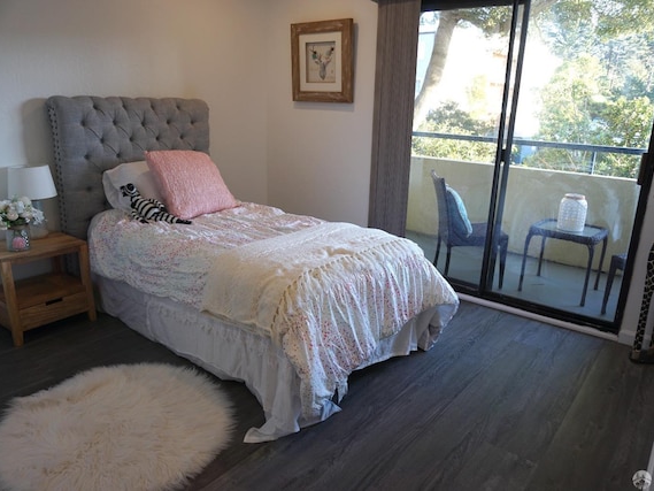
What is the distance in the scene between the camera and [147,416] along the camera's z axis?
2.11 metres

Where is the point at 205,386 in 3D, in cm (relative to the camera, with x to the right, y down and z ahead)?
(-60, 70, 236)

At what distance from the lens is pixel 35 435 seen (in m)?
1.99

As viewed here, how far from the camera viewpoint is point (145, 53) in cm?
344

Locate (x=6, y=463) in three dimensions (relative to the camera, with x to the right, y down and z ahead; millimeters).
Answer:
(-1217, 830, 1852)

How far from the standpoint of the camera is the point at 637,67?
2.65 metres

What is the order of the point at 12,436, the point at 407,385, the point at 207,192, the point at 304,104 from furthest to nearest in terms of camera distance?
the point at 304,104
the point at 207,192
the point at 407,385
the point at 12,436

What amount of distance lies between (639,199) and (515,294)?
41.2 inches

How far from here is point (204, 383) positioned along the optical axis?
2.39 m

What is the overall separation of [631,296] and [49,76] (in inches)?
150

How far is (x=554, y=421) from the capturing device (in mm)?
2168

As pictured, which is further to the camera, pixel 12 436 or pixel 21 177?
pixel 21 177

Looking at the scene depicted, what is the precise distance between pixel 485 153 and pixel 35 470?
307 cm

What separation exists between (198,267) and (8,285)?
1.11 metres

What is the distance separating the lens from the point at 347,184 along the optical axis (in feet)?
13.1

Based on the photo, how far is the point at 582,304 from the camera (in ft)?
10.5

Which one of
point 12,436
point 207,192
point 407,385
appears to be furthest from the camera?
point 207,192

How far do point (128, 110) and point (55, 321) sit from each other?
145 centimetres

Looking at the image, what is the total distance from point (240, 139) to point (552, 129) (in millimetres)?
2539

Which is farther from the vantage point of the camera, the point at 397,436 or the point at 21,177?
the point at 21,177

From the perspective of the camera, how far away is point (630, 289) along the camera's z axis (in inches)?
112

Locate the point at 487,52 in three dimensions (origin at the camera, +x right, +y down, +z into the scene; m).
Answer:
(1.10, -1.32, 3.22)
